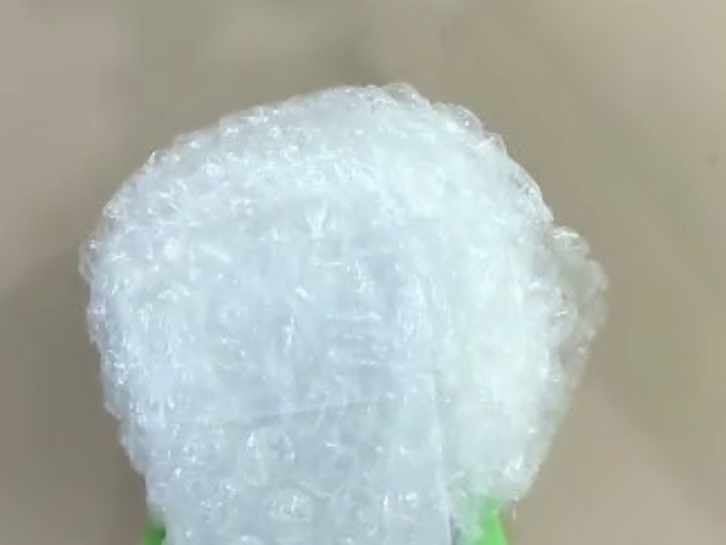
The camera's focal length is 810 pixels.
Operator: Which is the far one, the point at <677, 50> or the point at <516, 220>?
Robot: the point at <677, 50>
Operator: If I'm looking through this camera, how far away is the point at <5, 274>?
Robot: 7.2 inches
Operator: When you look at this picture and think about how far things are from the camera, which would you say is nearer, the point at <317, 297> or the point at <682, 117>?
Robot: the point at <317, 297>
Operator: depth from camera for the point at <541, 333>
Robot: 5.3 inches
Operator: The point at <184, 474> is how far from the camera?
Robot: 4.7 inches
Operator: How much distance lies between the point at <677, 50> and the point at <682, 117>, point to point?
Robot: 0.7 inches
Operator: Next, the distance between the point at <317, 297> and the point at <5, 274>.
Robot: 4.0 inches
